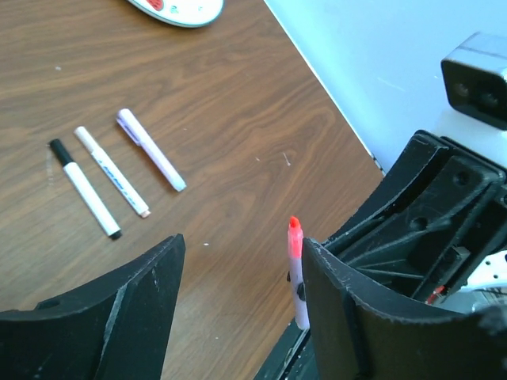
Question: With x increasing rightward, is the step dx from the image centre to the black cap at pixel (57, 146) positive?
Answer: No.

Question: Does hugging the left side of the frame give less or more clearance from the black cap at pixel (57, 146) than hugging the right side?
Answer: Less.

